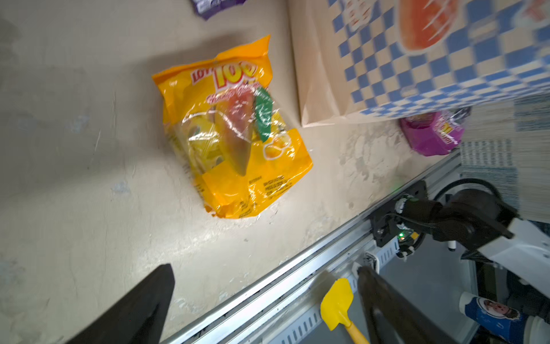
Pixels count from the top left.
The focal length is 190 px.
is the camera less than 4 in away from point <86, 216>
nope
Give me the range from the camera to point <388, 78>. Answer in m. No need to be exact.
0.17 m
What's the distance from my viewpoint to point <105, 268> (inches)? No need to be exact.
8 in
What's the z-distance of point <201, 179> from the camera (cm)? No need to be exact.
18 cm
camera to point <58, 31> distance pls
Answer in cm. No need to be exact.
18 cm
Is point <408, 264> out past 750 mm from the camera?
nope
